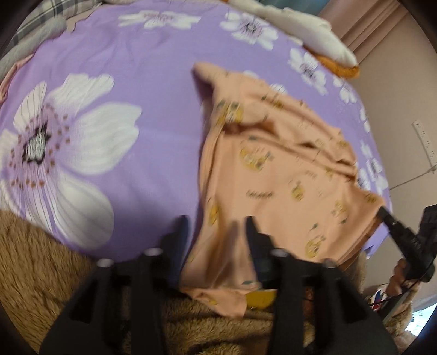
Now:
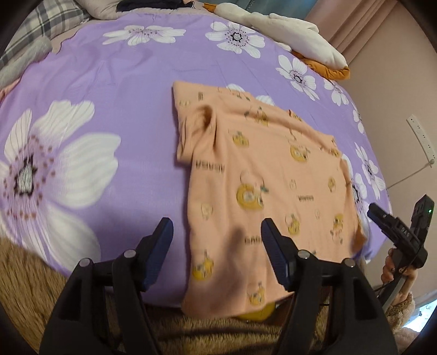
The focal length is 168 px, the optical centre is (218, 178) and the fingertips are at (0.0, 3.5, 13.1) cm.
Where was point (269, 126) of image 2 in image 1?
[283, 113]
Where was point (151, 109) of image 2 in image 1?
[173, 85]
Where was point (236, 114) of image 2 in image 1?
[254, 97]
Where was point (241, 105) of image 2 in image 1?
[258, 90]
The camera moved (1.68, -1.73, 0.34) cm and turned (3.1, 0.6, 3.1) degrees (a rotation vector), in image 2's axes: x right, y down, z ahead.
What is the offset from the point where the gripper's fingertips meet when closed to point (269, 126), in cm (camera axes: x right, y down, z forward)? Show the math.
Match in image 1: (283, 113)
Lens distortion: too large to triangulate
Estimated depth ≈ 24.4 cm
Right of the camera ≈ 7.9 cm
Down from the camera ≈ -8.1 cm
Offset = (right, down, depth) - fingertips = (7.9, -8.1, 24.4) - (0.0, 3.5, 13.1) = (7.9, -11.6, 11.3) cm
Between the fingers? no
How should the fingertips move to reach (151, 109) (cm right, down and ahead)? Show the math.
Match in image 1: (173, 85)
Lens distortion: noticeable, but triangulation still works here
Corrected for the turn = (173, 85) rotated by (-3.1, -0.6, -3.1) degrees = (168, 99)
Shift in x = 168 - 151 = 17 px
Pixels from centre = 168 - 218 = -50 px
Depth = (focal length * move right - pixels from centre * move ahead) / shift = (168 * 1.68 - (-50) * 0.34) / 17 = (282.24 - (-17)) / 17 = 299.24 / 17 = 17.6 cm
Right of the camera ≈ -8.0 cm
Down from the camera ≈ -8.2 cm
Offset = (right, down, depth) - fingertips = (-8.0, -8.2, 17.6) - (0.0, 3.5, 13.1) = (-8.0, -11.7, 4.5) cm
Between the fingers? no
